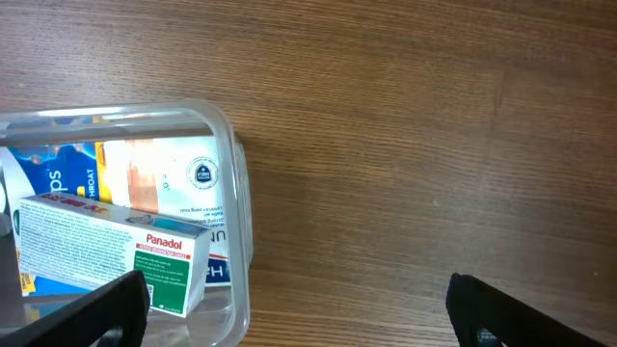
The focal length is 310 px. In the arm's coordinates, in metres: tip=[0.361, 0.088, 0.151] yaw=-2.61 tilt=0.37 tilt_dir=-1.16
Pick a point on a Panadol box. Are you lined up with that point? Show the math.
Panadol box: pixel (117, 246)
Spot straight below the gripper: (297, 202)
Offset right in the image ≈ -0.108 m
Offset up in the image ≈ -0.016 m
Image right, in the arm's axes = (cos(yaw), sin(yaw)) = (cos(-2.61), sin(-2.61)) = (-0.862, -0.507)
Image up, in the arm's axes = (-sin(yaw), cos(yaw)) = (0.507, -0.862)
Move = offset right * image right + offset up * image up = -0.108 * (-0.862, -0.507) + (-0.016) * (0.507, -0.862) = (0.085, 0.069) m
Goal = tip + move = (0.361, 0.088) + (0.085, 0.069) = (0.446, 0.157) m
Length of the move = sqrt(0.085^2 + 0.069^2) = 0.109 m
Lined up (within 0.02 m)? 0.109 >= 0.02, so no
